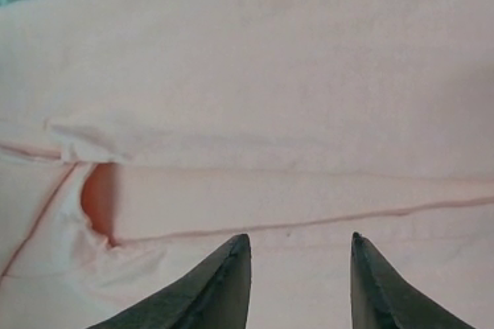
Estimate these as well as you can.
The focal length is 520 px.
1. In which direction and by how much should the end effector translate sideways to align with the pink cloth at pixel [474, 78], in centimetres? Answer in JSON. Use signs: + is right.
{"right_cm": 7.2}
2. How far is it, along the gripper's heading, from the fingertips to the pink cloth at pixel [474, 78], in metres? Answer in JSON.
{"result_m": 0.097}
